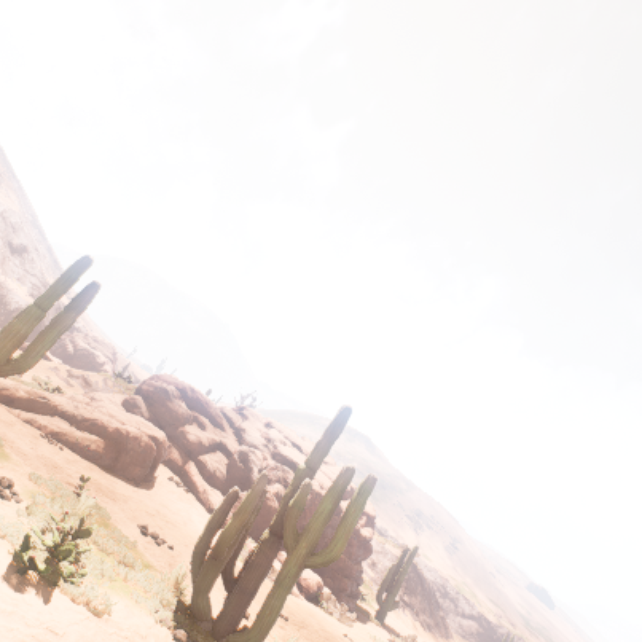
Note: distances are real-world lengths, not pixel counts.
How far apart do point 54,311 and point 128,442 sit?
134 ft

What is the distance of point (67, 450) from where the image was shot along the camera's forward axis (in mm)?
12669

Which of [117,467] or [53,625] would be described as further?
[117,467]

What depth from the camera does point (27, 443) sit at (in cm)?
1075

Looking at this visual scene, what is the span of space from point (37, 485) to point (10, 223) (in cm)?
4596

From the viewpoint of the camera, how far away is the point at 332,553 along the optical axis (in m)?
7.25

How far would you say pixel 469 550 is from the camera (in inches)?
3031

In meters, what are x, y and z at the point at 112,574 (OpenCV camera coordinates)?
(-2.86, 3.44, 6.86)

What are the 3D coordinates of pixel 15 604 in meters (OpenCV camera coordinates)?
(-2.87, 2.65, 4.68)

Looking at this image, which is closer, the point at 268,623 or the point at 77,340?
the point at 268,623

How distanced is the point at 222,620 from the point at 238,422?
52.5 feet

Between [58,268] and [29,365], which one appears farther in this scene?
[58,268]

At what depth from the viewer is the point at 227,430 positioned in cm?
2163

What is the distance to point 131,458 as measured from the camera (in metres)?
14.1

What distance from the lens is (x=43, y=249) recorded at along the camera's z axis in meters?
63.8

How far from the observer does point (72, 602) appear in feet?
17.9

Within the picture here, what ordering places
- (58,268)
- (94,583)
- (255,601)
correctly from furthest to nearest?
(58,268) > (255,601) > (94,583)

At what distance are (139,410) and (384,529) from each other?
166 ft

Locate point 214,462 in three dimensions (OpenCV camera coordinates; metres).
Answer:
(-4.10, 5.36, 19.21)

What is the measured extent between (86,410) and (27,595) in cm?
1035

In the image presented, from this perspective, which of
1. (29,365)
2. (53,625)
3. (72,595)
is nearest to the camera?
(53,625)

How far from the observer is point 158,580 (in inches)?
307

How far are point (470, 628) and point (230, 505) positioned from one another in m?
57.5
